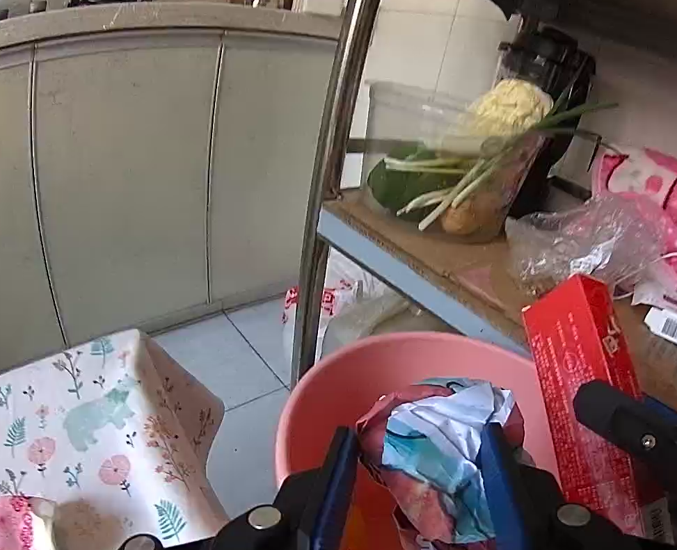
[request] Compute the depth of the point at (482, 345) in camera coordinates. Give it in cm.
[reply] 30.6 centimeters
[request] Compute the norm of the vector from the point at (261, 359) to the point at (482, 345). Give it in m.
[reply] 0.793 meters
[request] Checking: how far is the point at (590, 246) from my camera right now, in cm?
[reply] 32.9 centimeters
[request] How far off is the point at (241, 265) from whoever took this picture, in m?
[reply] 1.106 meters
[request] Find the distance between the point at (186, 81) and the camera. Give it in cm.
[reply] 79.0 centimeters
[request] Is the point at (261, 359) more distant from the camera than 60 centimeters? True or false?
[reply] true
